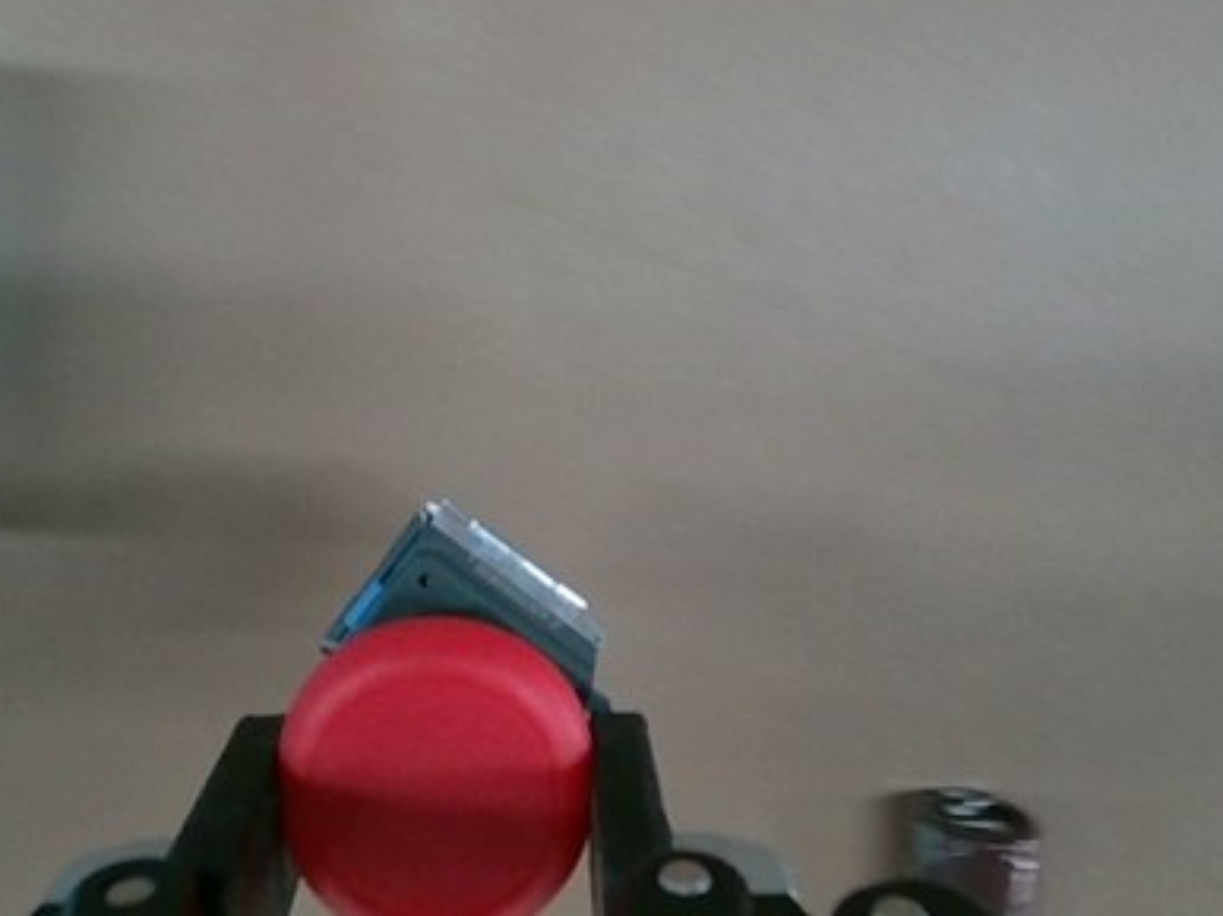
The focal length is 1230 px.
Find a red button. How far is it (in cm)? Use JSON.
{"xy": [434, 759], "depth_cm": 14.0}
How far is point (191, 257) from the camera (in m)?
0.29
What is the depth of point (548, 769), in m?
0.14
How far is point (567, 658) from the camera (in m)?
0.18
